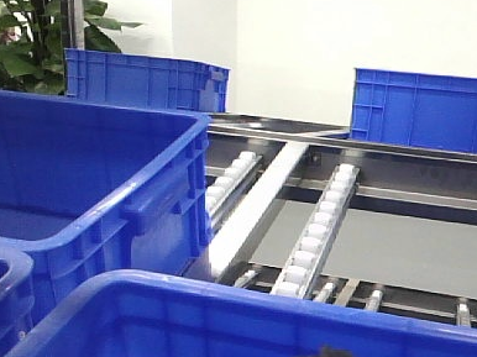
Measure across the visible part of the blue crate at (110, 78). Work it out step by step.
Actual size ~ 48.6 cm
Edge pixels: (67, 74), (226, 89)
Size in the image = sqrt((226 - 67)**2 + (89 - 74)**2) = 160 px
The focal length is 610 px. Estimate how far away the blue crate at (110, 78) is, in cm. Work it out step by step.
Depth = focal length * actual size / size in the image = 610 * 48.6 / 160 = 185.3 cm
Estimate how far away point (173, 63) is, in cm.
180.0
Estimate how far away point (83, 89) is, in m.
1.847
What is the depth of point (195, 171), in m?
0.695
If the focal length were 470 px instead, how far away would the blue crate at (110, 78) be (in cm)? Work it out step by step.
Depth = focal length * actual size / size in the image = 470 * 48.6 / 160 = 142.8 cm
